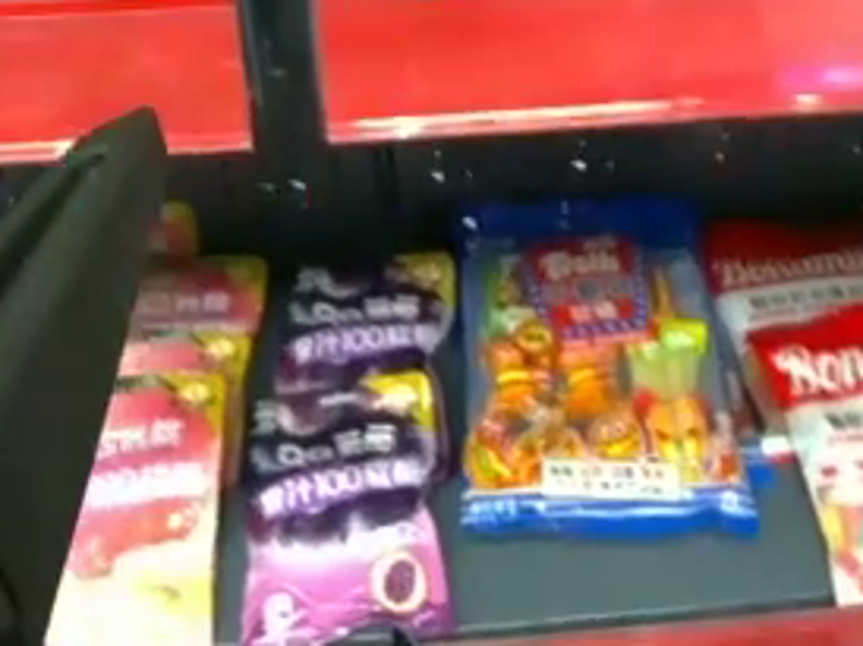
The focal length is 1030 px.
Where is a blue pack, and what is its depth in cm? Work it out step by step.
Position in the image: (603, 449)
Opposite edges: (471, 370), (720, 367)
Apparent size = sqrt((720 - 471)^2 + (370 - 367)^2) = 249 px
Physical size ≈ 15.0 cm
Distance from the camera = focal length * physical size / apparent size = 1030 * 15.0 / 249 = 62.0 cm
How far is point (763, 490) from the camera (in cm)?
59.1
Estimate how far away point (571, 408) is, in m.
0.596
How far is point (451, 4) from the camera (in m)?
0.243
